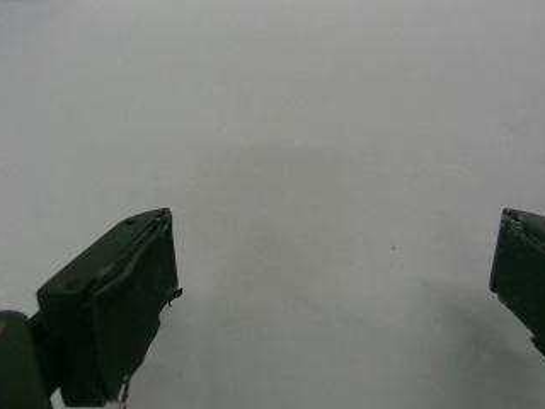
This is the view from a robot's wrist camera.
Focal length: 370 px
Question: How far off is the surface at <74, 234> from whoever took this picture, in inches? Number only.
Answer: 5.5

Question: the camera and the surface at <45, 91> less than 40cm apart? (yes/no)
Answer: Yes.

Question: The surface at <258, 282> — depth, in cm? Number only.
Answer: 12.4

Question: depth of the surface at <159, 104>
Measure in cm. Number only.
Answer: 17.6

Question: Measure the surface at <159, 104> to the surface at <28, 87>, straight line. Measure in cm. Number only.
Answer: 6.9

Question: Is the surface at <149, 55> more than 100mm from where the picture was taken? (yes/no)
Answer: Yes.

